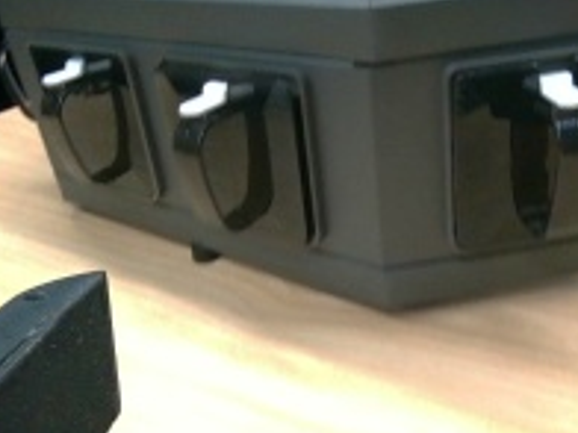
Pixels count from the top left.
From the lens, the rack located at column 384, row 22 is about 222 millimetres away.
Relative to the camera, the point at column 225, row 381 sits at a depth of 271 millimetres.
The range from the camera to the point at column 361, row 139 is 244 millimetres.
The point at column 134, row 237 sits 399 millimetres from the camera.
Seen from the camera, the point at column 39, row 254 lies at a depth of 394 millimetres.
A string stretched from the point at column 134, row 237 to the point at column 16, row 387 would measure 332 millimetres.
